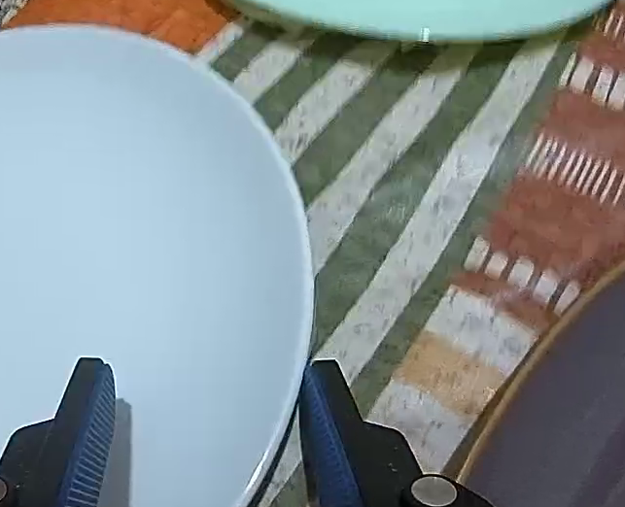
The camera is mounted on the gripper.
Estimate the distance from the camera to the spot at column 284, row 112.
169 mm
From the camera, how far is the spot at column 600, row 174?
144 mm
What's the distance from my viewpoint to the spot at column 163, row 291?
140 mm
